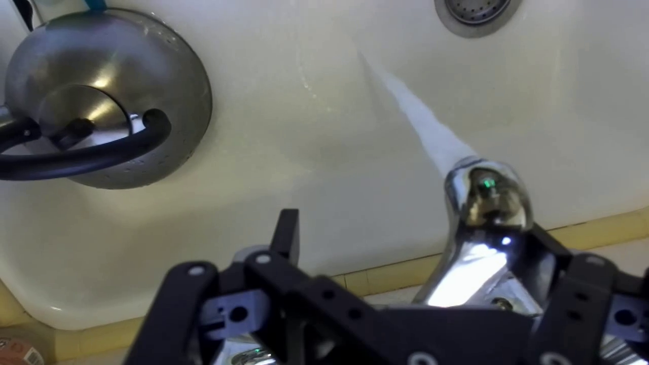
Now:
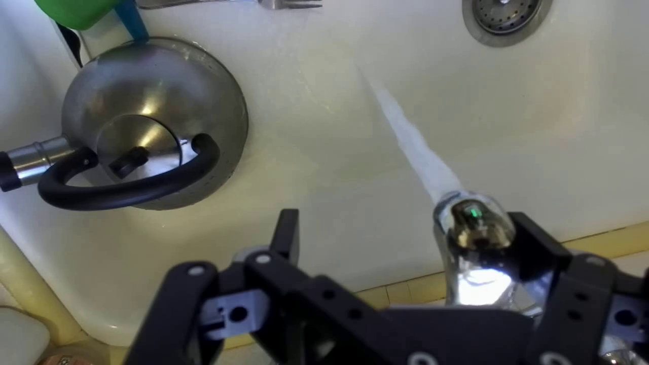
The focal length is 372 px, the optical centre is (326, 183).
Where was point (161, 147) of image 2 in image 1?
[108, 120]
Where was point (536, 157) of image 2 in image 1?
[503, 151]
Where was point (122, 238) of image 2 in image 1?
[76, 218]
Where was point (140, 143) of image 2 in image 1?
[85, 115]
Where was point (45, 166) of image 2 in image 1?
out of view
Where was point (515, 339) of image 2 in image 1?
on the gripper
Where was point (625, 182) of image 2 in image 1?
[587, 178]
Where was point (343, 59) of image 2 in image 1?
[312, 41]
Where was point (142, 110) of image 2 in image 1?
[90, 81]
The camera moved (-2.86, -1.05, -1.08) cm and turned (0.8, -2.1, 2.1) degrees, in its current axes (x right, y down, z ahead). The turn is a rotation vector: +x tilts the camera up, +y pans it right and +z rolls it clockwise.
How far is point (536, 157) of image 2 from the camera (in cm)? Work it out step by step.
Match in image 1: (503, 151)
Lens distortion: small
Corrected for the turn = (503, 151) rotated by (-0.8, 2.1, -2.1) degrees = (519, 149)
Disparity in x = 519 − 536 = -17 px
Pixels from centre = 519 − 326 = 193 px
Depth = (focal length × move right − pixels from centre × move ahead) / disparity = (372 × (-2.86) − 193 × (-1.08)) / (-17) = (-1063.92 − (-208.44)) / (-17) = -855.48 / (-17) = 50.3 cm
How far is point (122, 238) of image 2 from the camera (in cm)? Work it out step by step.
Match in image 1: (76, 218)
Lens distortion: small
Corrected for the turn = (76, 218) rotated by (-0.8, 2.1, -2.1) degrees = (96, 231)
Disparity in x = 96 − 122 = -26 px
Pixels from centre = 96 − 326 = -230 px
Depth = (focal length × move right − pixels from centre × move ahead) / disparity = (372 × (-2.86) − (-230) × (-1.08)) / (-26) = (-1063.92 − 248.4) / (-26) = -1312.32 / (-26) = 50.5 cm
